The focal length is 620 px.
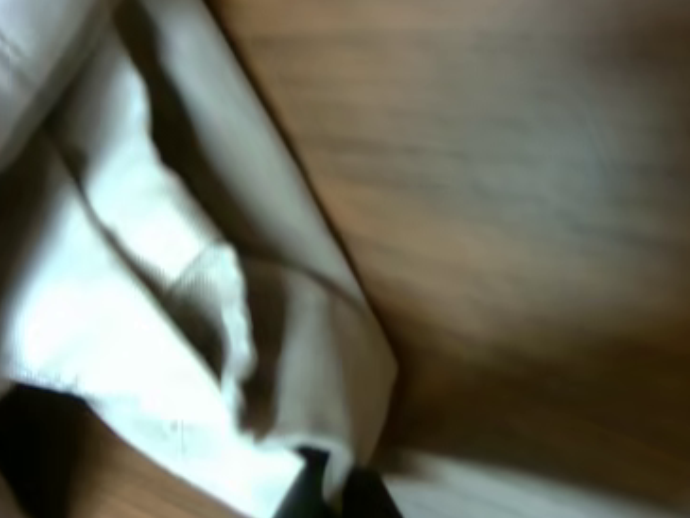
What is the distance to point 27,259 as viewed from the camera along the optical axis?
0.118 metres

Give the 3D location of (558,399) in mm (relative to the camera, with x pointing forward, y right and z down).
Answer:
(91, 32, 21)

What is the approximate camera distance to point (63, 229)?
0.114 meters

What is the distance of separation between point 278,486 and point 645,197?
8.1 cm

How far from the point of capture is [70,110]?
11.1 centimetres

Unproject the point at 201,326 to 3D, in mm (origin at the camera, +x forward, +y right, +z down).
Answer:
(107, -25, 12)

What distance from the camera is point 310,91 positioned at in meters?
0.096

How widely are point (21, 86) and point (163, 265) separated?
0.131ft

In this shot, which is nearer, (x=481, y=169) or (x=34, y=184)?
(x=481, y=169)

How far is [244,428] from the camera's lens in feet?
0.348

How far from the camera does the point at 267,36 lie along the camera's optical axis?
97mm

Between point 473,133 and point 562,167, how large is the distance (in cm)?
1.3

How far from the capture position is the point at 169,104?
0.346ft

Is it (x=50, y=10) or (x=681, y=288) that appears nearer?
(x=681, y=288)

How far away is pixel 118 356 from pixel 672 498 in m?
0.095

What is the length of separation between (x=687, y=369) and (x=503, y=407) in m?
0.026

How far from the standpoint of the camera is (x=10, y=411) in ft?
0.530

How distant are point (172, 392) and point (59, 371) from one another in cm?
2.7

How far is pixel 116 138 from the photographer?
108 mm

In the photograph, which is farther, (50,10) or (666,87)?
(50,10)

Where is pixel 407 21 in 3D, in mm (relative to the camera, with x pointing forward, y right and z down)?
(87, 9, -33)
